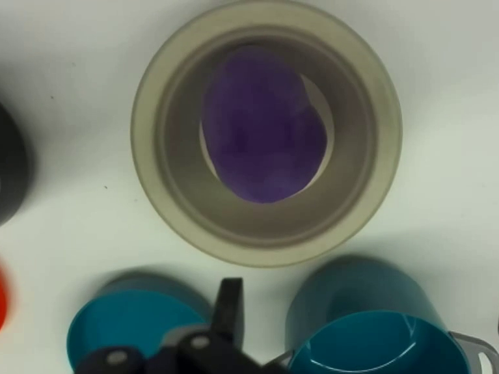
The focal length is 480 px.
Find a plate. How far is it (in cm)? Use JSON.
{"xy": [267, 255], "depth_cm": 27.5}
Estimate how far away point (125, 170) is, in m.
0.318
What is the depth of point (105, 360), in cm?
10.6
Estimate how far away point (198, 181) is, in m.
0.276
